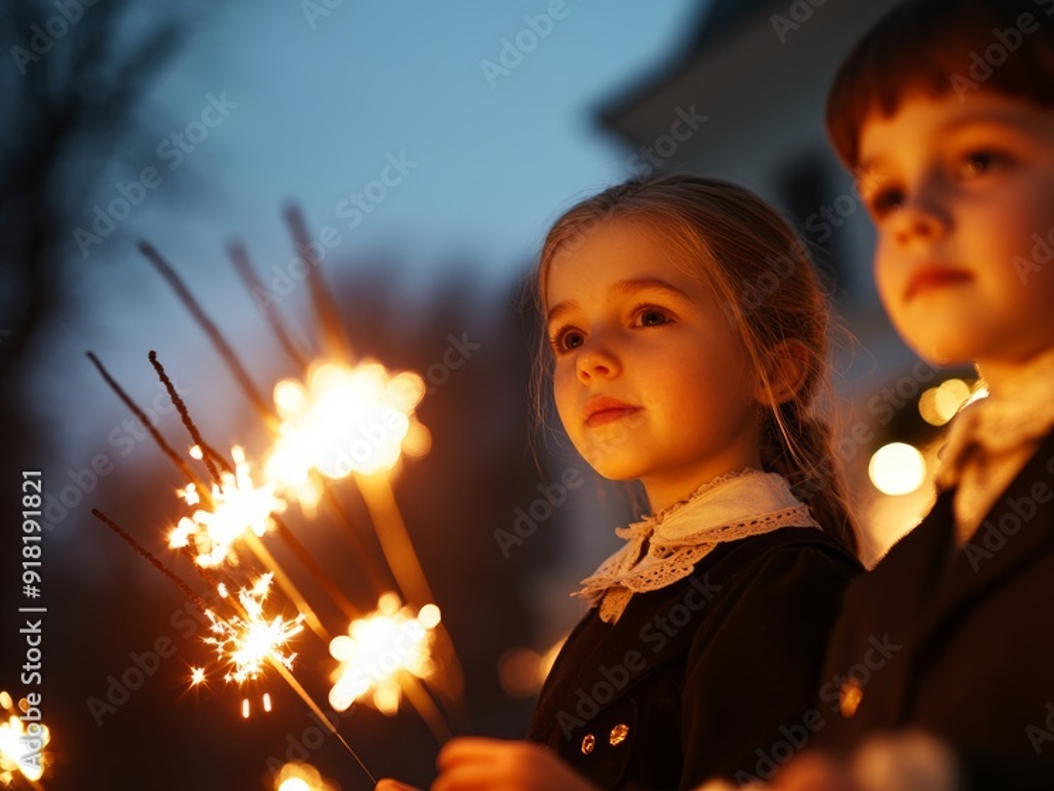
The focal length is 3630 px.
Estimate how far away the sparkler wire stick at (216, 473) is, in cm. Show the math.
Endpoints: (146, 355), (350, 617)
Physical size ≈ 18.3 cm
Apparent size = sqrt((350 - 146)^2 + (617 - 355)^2) = 332 px
Distance from the camera = focal length * physical size / apparent size = 3630 * 18.3 / 332 = 200.1 cm
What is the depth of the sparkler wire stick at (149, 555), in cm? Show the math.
Endpoints: (95, 508), (207, 610)
Physical size ≈ 8.1 cm
Apparent size = sqrt((207 - 95)^2 + (610 - 508)^2) = 151 px
Distance from the camera = focal length * physical size / apparent size = 3630 * 8.1 / 151 = 194.7 cm
